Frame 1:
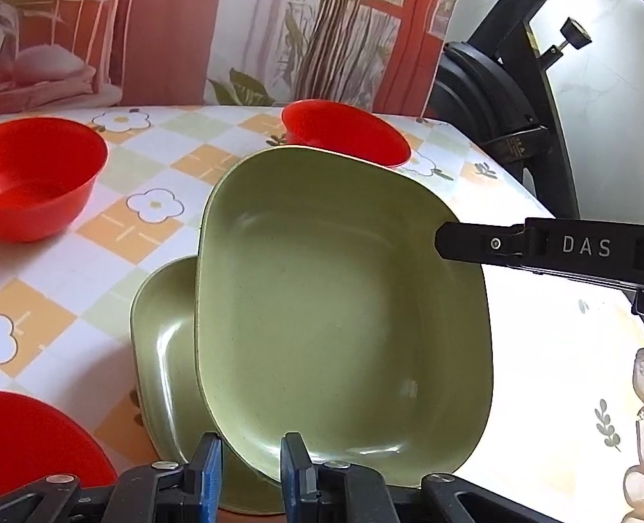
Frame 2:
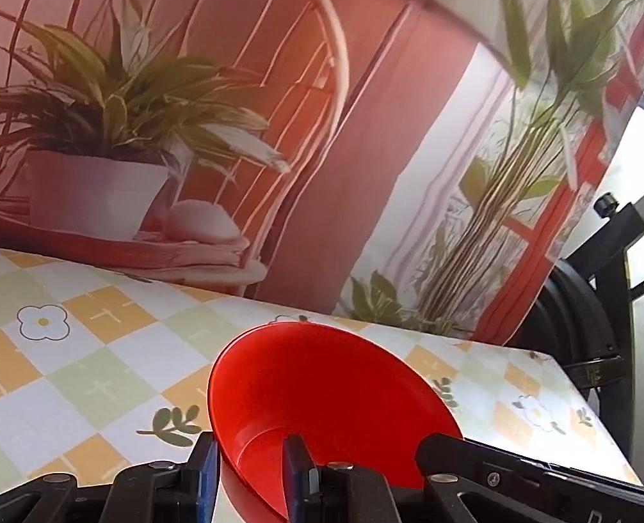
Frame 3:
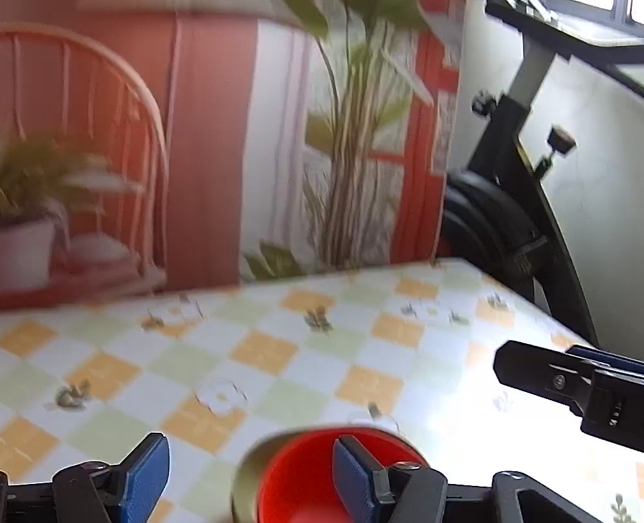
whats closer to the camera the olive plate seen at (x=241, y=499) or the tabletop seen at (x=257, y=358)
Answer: The olive plate
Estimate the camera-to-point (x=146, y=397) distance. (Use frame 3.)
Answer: 392 millimeters
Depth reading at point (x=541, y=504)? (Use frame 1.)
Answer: 260 millimeters
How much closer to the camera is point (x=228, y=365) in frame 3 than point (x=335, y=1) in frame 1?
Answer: 163 millimeters
